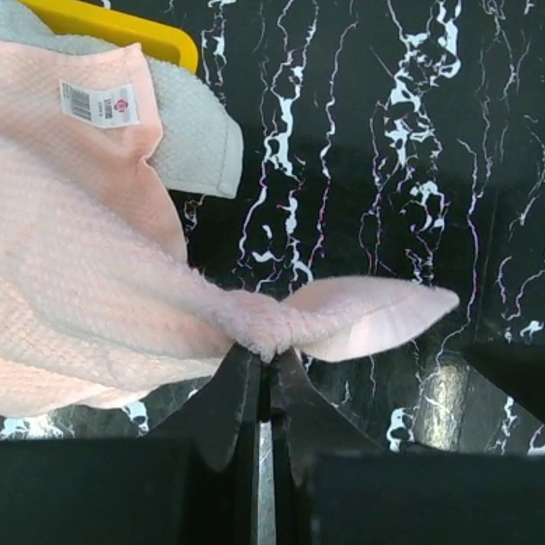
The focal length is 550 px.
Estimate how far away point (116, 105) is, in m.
0.349
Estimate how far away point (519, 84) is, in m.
0.477
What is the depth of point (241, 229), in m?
0.429
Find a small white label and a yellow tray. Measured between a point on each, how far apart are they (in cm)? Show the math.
Small white label: at (107, 108), depth ≈ 34.9 cm
Yellow tray: at (66, 16), depth ≈ 34.8 cm
Gap across the image ≈ 6.6 cm
Depth gap = 34.9 − 34.8 = 0.1 cm
Straight-line distance = √(gap across the image² + depth gap²) = √(6.6² + 0.1²) = 6.6 cm
